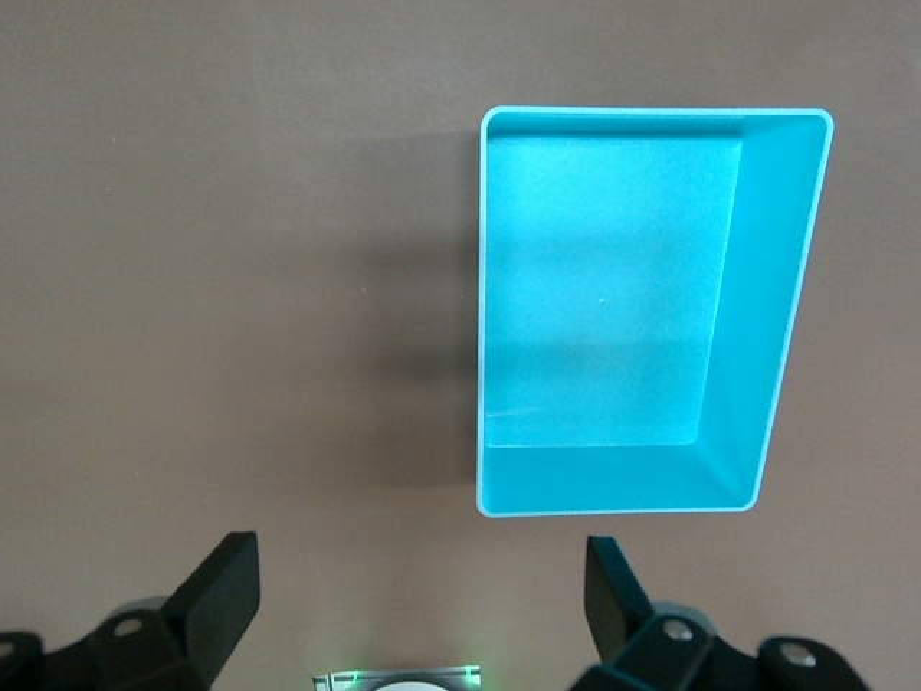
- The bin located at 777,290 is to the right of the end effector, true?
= Yep
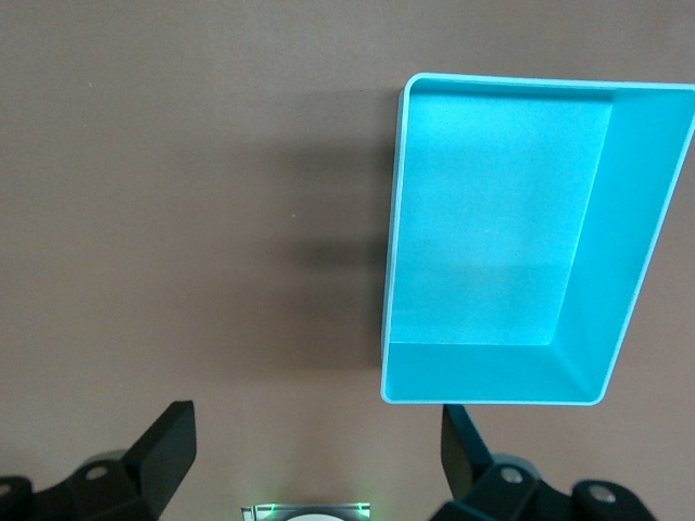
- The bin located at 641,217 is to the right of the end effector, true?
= Yep
